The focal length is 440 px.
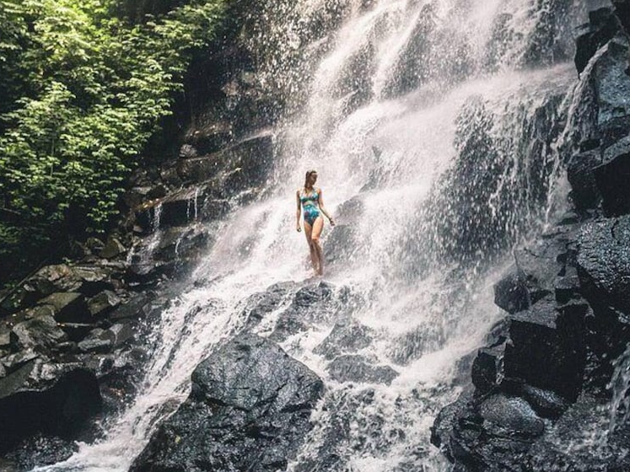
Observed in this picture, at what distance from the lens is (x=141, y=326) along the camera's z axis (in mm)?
9197

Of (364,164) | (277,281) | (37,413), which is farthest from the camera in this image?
(364,164)

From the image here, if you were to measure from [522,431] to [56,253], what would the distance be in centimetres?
1172

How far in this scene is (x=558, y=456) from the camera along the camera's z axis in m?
3.15

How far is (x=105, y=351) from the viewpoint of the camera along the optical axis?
8.66m

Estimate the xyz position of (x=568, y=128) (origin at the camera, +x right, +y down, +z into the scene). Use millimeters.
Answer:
(4196, -1778, 7302)

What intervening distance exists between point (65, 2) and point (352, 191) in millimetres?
11078

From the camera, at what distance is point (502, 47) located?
11.2 meters

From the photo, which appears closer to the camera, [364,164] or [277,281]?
[277,281]

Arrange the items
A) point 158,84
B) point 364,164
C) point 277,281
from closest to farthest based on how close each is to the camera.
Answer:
point 277,281 < point 364,164 < point 158,84

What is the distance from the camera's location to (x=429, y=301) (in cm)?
745

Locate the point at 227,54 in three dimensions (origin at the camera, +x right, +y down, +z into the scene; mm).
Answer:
(-3281, -6800, 16631)

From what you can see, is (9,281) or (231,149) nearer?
(9,281)

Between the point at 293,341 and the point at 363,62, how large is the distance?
35.1 feet

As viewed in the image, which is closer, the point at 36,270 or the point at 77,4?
the point at 36,270

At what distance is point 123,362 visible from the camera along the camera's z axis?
8393mm

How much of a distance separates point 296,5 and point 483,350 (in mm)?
16536

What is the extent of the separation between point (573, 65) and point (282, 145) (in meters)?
8.02

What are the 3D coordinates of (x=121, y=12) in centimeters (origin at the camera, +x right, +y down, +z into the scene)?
(-714, -828, 1648)

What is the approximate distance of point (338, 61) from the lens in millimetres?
15331

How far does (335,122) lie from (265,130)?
8.26ft

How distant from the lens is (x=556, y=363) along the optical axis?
389 centimetres

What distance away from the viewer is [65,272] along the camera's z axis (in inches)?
399
